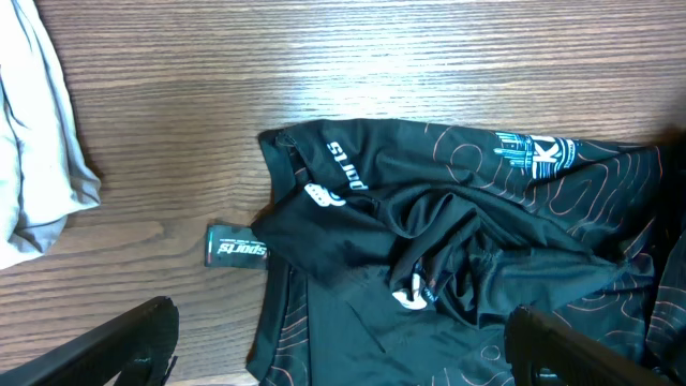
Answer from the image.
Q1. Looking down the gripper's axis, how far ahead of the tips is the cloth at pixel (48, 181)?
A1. roughly 10.1 centimeters

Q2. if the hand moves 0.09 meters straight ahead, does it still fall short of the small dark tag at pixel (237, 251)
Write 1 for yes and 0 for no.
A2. 1

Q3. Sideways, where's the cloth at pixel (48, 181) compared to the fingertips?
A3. 16.1 centimeters to the left

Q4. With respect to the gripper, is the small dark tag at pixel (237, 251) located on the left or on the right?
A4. left

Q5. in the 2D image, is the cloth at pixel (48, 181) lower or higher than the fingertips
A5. higher

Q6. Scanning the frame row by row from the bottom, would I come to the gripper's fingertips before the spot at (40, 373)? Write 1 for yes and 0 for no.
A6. 0

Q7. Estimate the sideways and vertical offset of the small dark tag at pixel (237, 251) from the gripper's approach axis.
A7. 7.4 centimeters to the left, then 7.2 centimeters down

